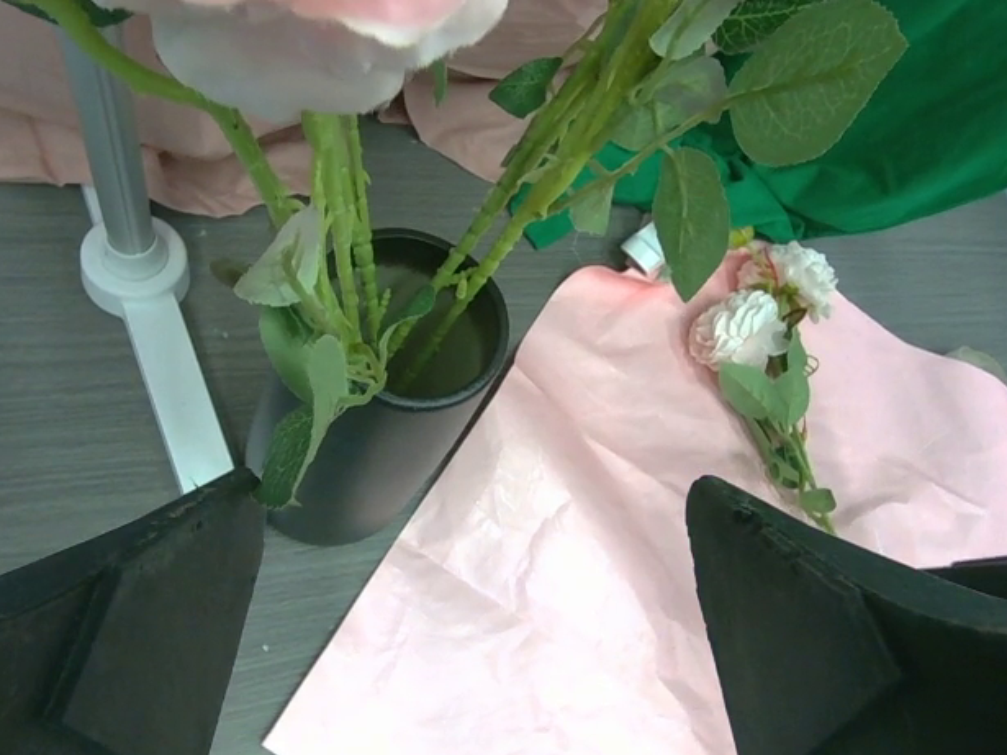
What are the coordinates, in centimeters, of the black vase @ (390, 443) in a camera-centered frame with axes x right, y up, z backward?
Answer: [-3.4, -1.7, -26.0]
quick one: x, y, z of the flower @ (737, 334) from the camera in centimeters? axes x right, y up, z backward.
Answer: [18.5, 4.6, -51.5]
